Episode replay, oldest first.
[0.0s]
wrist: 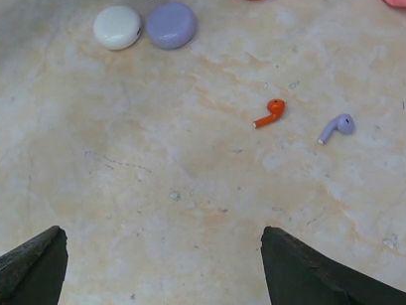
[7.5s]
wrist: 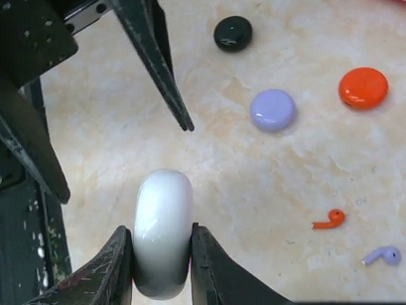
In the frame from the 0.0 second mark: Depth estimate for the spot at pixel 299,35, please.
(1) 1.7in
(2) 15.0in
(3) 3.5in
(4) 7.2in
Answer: 2
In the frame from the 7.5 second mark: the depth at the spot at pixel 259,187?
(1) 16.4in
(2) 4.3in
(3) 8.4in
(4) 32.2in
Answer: 1
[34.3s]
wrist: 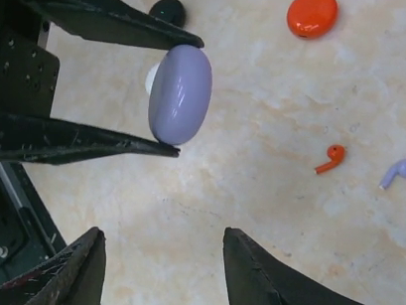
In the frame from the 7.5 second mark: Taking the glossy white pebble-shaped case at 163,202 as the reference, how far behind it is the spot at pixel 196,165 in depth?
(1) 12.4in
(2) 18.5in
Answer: 1
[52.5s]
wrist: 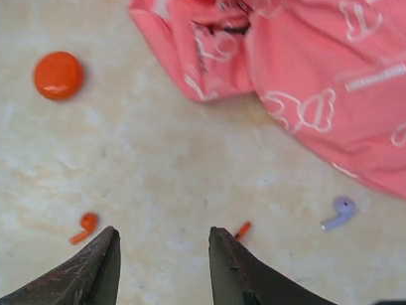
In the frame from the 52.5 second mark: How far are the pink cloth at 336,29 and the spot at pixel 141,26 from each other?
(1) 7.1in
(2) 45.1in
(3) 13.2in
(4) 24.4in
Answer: 1
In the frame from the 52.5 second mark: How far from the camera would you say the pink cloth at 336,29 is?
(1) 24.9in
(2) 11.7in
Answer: 2
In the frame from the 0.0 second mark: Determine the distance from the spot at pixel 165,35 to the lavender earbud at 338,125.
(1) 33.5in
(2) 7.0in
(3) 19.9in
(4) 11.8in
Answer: 2
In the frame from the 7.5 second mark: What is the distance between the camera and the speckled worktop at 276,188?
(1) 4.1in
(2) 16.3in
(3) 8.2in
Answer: 2
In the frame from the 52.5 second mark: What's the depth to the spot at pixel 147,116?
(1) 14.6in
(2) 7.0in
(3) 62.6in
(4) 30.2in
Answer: 1
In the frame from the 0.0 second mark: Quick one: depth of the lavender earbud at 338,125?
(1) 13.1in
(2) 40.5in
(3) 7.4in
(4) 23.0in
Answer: 1
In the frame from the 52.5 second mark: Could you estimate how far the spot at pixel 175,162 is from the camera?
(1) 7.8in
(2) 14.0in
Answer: 2
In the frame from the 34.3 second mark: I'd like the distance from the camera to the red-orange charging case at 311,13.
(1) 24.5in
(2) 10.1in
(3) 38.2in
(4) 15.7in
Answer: 4
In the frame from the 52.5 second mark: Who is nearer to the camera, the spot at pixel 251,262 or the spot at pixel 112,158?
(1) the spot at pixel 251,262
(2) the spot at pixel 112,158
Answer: 1
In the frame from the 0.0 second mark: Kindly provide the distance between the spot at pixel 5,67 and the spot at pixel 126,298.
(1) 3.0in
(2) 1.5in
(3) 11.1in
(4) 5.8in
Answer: 3
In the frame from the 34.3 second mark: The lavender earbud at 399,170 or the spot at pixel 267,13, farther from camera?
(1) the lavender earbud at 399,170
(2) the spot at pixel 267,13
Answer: 2
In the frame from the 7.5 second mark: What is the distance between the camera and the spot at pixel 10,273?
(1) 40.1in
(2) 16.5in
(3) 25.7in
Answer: 2
